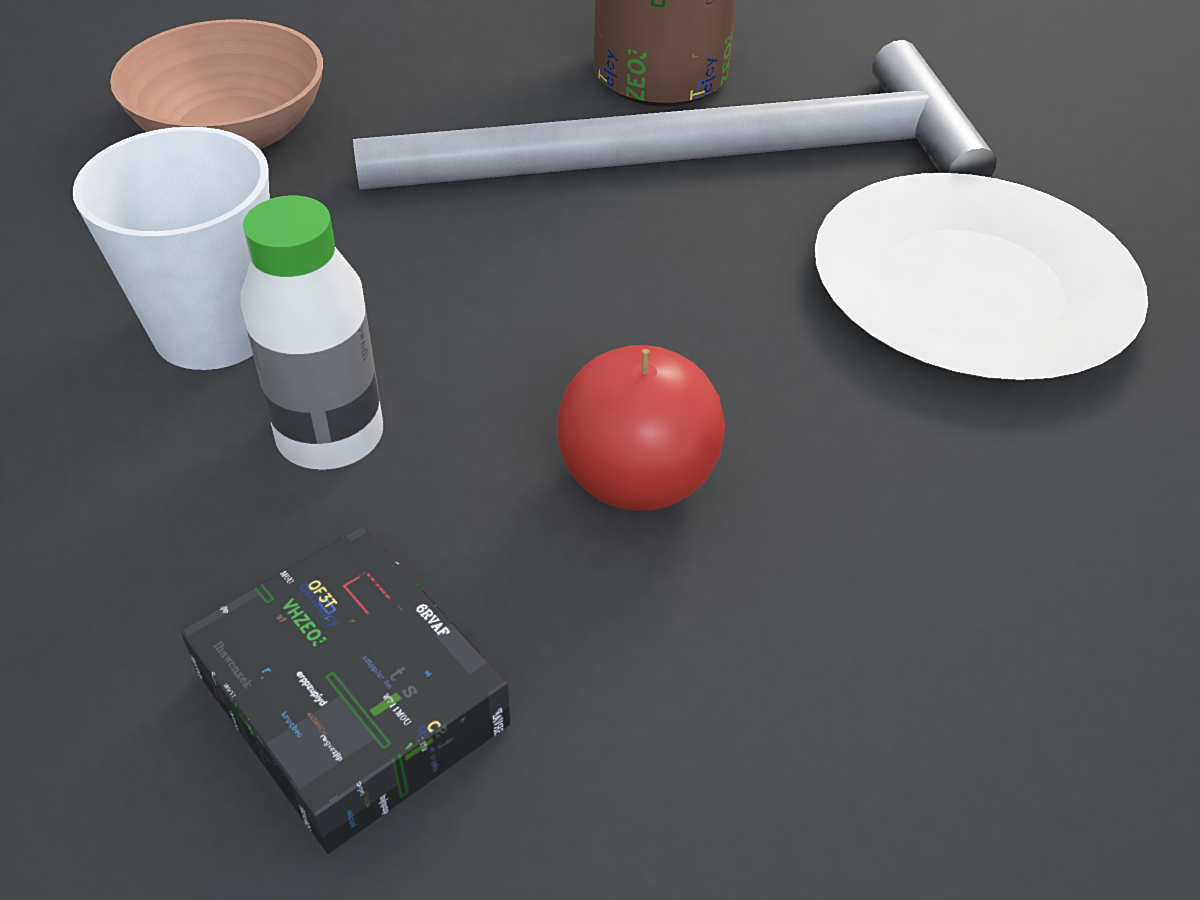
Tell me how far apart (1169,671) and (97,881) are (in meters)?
0.364

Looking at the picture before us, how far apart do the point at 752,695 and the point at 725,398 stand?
0.146 m

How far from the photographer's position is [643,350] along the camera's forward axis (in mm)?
431

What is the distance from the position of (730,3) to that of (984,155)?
158 millimetres

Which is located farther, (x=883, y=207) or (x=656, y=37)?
(x=656, y=37)

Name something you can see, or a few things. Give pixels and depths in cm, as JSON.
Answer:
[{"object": "hammer", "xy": [694, 134], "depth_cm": 61.7}, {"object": "cup", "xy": [183, 263], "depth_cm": 46.6}]

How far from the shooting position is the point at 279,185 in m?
0.612

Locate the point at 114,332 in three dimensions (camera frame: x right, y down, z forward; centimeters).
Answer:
(-21.6, -5.2, 53.3)

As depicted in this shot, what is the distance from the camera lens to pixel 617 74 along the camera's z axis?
2.171ft

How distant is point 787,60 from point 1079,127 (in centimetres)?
17.0

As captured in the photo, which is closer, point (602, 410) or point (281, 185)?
point (602, 410)

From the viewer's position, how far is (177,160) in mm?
508

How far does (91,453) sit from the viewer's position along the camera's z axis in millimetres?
483

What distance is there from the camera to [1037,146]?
0.654 metres

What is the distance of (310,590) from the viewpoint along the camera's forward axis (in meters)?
0.406

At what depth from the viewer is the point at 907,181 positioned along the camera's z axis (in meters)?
0.603

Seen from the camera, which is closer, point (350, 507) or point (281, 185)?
point (350, 507)

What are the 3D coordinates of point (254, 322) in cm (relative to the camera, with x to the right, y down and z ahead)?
(-12.4, -4.6, 43.0)
